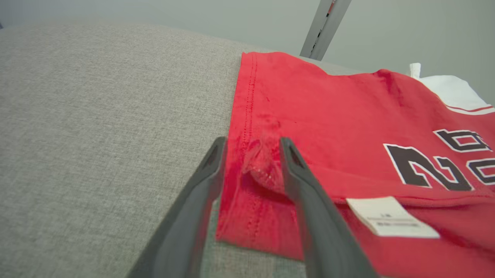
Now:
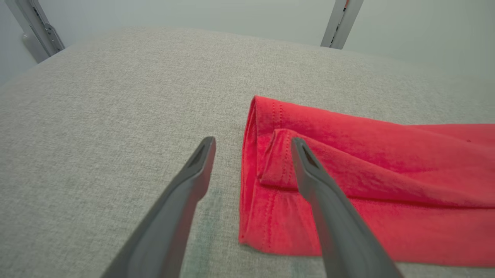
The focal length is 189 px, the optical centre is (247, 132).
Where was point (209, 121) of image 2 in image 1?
[129, 173]
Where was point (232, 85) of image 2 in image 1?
[177, 110]
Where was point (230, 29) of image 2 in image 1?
[202, 26]
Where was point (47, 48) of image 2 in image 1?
out of view
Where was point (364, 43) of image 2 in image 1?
[344, 53]
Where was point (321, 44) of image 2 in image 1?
[301, 51]
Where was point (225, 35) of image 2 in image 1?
[186, 35]
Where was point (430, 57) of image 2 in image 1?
[408, 72]
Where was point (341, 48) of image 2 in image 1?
[321, 56]
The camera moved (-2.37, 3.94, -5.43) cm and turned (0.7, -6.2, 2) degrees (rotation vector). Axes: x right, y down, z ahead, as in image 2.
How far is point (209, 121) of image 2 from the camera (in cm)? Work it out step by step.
Same point in image 1: (129, 173)
Lens distortion: small
With the camera's turn undone = (129, 173) rotated by (-0.7, 6.2, -2) degrees = (157, 177)
Shift in y = 177 - 121 = 56 px
Pixels from centre = 177 - 132 = 45 px
Depth = (focal length * move down - pixels from centre * move ahead) / shift = (189 * 3.94 - 45 * (-5.43)) / 56 = (744.66 - (-244.35)) / 56 = 989.01 / 56 = 17.7 cm
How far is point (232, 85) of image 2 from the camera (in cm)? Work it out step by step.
Same point in image 1: (177, 110)
Lens distortion: small
With the camera's turn undone = (177, 110) rotated by (-0.7, 6.2, -2) degrees = (199, 115)
Shift in x = 199 - 232 = -33 px
Pixels from centre = 199 - 247 = -48 px
Depth = (focal length * move right - pixels from centre * move ahead) / shift = (189 * (-2.37) - (-48) * (-5.43)) / (-33) = (-447.93 - 260.64) / (-33) = -708.57 / (-33) = 21.5 cm
